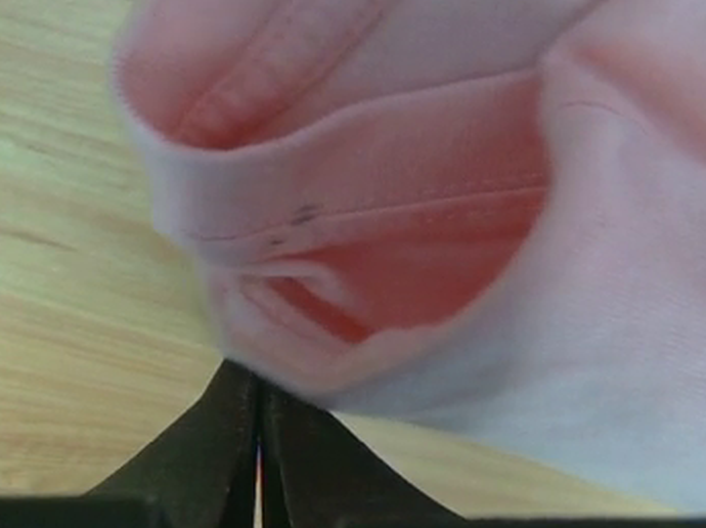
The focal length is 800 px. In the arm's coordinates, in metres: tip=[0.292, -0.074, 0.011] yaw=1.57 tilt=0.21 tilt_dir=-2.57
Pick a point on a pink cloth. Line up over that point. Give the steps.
Pink cloth: at (512, 80)
Where the gripper would land: (261, 350)
Gap right in the picture ≈ 0.034 m
Gap up in the picture ≈ 0.061 m
Picture right, in the arm's axes = (cos(yaw), sin(yaw)) = (cos(1.57), sin(1.57)) = (0.001, 1.000)
Picture up, in the arm's axes = (-sin(yaw), cos(yaw)) = (-1.000, 0.001)
Move = gap right · picture right + gap up · picture up = 0.034 · (0.001, 1.000) + 0.061 · (-1.000, 0.001) = (-0.061, 0.034) m
Target = tip + move = (0.292, -0.074) + (-0.061, 0.034) = (0.231, -0.040) m
Distance to move = √((-0.061)² + 0.034²) = 0.070 m
Lined up before moving (within 0.02 m)? 0.070 ≥ 0.02, so no
